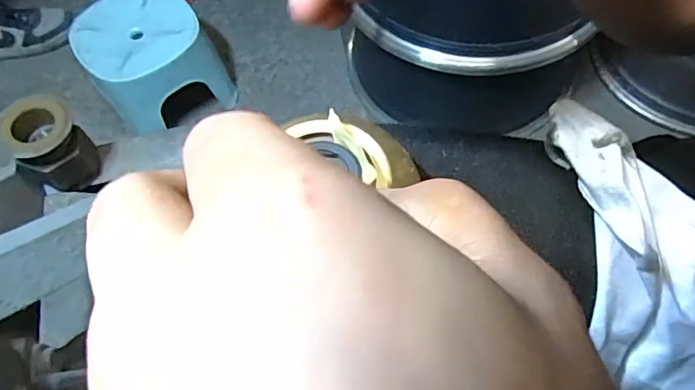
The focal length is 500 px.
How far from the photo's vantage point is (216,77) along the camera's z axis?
983 mm

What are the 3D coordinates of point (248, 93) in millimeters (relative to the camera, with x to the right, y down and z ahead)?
(-218, -225, 1126)

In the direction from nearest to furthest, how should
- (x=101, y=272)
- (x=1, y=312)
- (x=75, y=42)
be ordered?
(x=101, y=272) < (x=1, y=312) < (x=75, y=42)

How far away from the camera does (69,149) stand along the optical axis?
63.2cm

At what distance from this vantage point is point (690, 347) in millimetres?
238

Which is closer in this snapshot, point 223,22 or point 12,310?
point 12,310

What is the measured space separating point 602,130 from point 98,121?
1053 mm

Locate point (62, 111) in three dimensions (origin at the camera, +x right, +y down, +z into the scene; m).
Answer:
(-0.337, -0.099, 0.612)

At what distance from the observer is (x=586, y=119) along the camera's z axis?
0.738 feet

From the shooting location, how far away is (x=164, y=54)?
89.8cm

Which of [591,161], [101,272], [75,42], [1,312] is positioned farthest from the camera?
[75,42]

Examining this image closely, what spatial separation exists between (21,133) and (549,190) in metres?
0.62

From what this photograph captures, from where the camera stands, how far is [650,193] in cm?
26.0

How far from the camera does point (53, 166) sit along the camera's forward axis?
2.061 ft

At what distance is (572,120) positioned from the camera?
0.23m

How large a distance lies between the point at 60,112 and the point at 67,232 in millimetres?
157

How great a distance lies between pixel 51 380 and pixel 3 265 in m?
0.13

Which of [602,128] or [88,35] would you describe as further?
[88,35]

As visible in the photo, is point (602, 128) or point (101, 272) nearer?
point (101, 272)

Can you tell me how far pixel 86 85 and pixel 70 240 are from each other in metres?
0.65

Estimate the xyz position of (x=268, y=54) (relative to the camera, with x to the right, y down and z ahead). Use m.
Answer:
(-0.174, -0.314, 1.133)

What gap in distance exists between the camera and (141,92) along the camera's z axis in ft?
2.97

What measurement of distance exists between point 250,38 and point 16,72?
0.51 m
